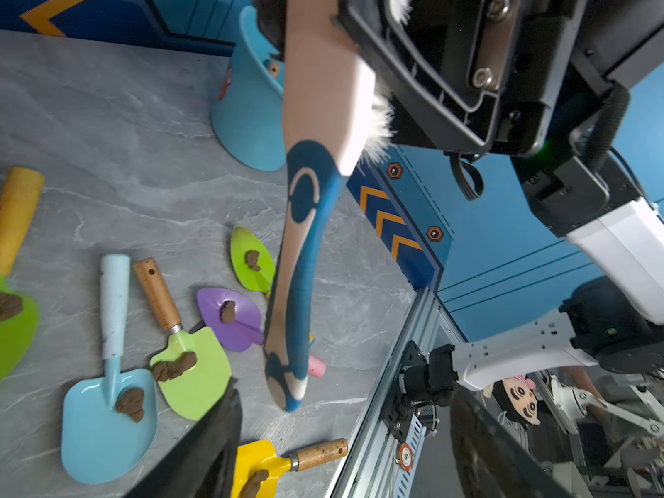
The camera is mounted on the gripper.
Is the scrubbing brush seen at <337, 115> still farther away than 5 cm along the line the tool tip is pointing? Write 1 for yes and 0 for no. 0
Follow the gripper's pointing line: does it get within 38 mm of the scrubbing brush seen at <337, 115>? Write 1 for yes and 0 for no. 0
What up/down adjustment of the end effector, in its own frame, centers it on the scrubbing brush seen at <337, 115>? up: 8.2 cm
